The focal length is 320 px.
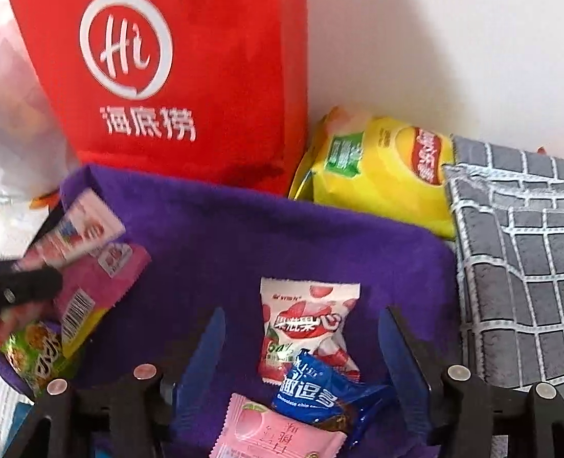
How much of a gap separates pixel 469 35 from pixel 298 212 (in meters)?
0.229

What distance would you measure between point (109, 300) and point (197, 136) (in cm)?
13.3

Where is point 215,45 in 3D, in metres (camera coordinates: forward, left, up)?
(0.155, 0.040, 0.104)

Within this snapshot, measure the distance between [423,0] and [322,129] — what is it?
6.12 inches

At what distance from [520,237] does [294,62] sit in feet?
0.737

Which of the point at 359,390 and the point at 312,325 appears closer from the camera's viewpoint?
the point at 359,390

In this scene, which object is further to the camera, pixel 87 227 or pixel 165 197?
pixel 165 197

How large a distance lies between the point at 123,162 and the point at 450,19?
326 mm

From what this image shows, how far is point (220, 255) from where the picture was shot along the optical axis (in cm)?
24.4

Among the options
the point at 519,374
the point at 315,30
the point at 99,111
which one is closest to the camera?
the point at 519,374

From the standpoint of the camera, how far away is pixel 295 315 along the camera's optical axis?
19.8cm

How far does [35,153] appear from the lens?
0.255 metres

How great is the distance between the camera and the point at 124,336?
0.206 meters

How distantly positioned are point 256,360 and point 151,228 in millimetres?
148

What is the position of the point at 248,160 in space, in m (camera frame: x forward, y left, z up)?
(0.223, 0.025, 0.050)

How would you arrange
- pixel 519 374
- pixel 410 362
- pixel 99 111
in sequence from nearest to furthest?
pixel 410 362 → pixel 519 374 → pixel 99 111

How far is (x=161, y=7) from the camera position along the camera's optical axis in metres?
0.139

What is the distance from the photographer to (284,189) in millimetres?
249

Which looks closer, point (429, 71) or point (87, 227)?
point (87, 227)

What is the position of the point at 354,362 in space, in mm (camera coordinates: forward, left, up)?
(179, -44, -83)

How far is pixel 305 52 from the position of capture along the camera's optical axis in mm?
239

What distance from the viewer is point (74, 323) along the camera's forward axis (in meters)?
0.172

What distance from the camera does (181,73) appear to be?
0.576 ft
